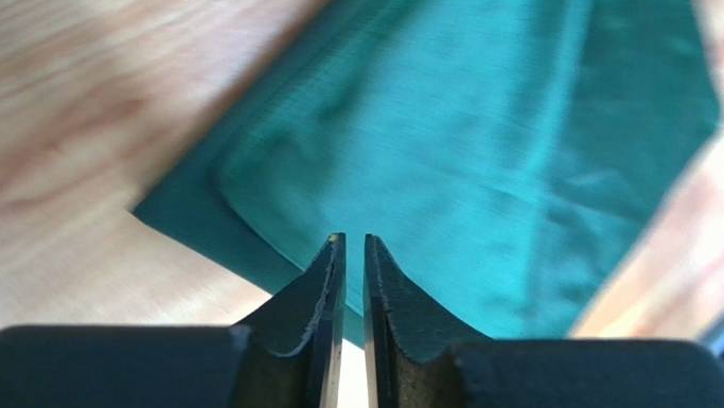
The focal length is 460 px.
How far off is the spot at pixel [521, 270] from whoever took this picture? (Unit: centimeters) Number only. 24.4
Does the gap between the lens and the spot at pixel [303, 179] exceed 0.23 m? nope
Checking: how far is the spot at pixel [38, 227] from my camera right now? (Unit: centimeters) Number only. 13.0
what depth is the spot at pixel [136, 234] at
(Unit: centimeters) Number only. 14.4
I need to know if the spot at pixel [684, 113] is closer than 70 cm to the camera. yep
